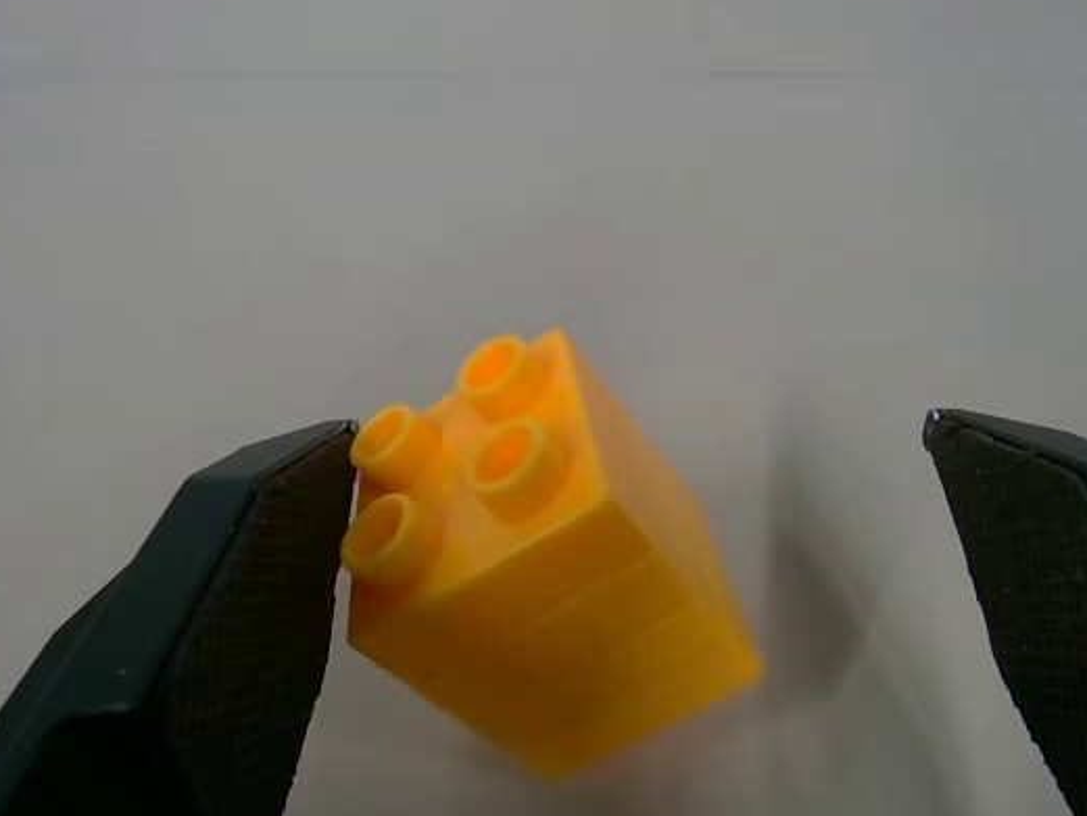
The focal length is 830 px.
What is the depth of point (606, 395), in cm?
10.7
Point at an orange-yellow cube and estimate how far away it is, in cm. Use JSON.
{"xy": [545, 577], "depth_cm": 8.5}
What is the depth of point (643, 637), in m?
0.094
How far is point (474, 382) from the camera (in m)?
0.101
